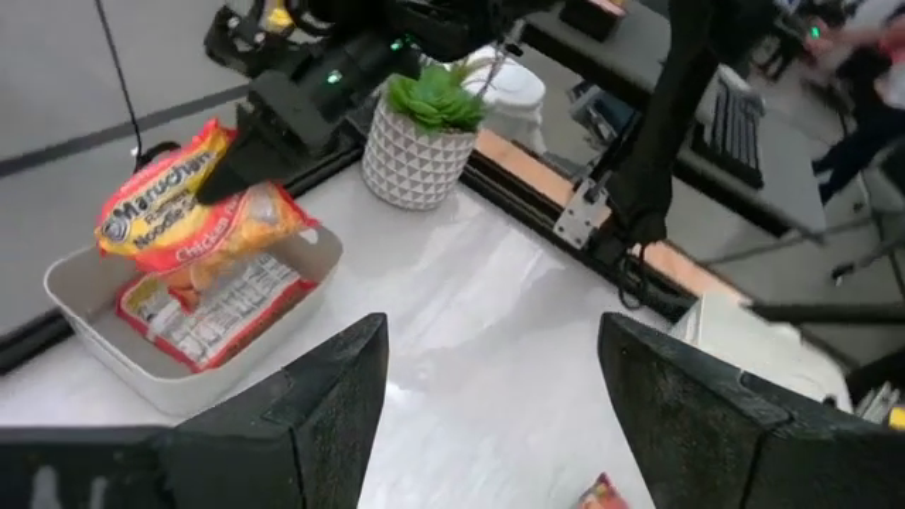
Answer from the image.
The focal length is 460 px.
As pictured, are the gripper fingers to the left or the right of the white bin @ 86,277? right
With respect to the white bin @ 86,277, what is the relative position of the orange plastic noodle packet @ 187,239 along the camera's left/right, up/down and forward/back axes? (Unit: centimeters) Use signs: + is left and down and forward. [-9.7, -2.9, -2.9]
